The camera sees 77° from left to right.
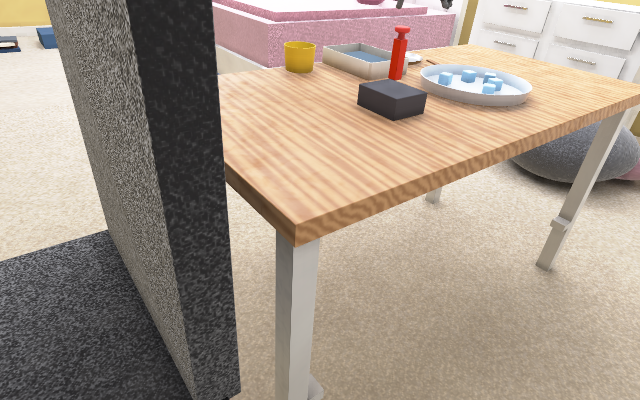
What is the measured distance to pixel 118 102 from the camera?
0.372 metres

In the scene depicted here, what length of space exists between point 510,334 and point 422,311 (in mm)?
293

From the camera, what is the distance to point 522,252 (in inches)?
67.86

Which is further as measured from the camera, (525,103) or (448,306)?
(448,306)

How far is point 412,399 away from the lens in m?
1.125

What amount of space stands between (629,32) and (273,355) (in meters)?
2.757

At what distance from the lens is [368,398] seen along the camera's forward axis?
3.672 feet

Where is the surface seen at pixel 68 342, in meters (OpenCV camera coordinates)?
(-0.374, 0.212, 0.594)

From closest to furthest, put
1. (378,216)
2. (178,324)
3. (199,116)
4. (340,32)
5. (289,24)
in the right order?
(199,116) → (178,324) → (378,216) → (289,24) → (340,32)

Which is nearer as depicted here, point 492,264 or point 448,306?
point 448,306

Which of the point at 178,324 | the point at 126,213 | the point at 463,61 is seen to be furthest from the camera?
the point at 463,61

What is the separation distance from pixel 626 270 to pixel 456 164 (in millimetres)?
1454

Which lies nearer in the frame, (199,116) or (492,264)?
(199,116)

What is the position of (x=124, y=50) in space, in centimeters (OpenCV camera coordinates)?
(-14.7, -11.2, 30.0)

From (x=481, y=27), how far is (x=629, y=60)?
3.454ft

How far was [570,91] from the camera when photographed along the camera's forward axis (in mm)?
1156

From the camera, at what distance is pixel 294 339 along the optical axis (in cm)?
69.7

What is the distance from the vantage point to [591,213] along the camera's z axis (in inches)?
79.95

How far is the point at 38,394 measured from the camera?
1.722ft

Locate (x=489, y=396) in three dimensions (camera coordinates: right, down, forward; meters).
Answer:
(0.487, 0.564, 1.147)

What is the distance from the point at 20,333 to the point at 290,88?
739 mm

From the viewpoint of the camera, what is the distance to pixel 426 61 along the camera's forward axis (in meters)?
1.364

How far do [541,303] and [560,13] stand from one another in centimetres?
215.9
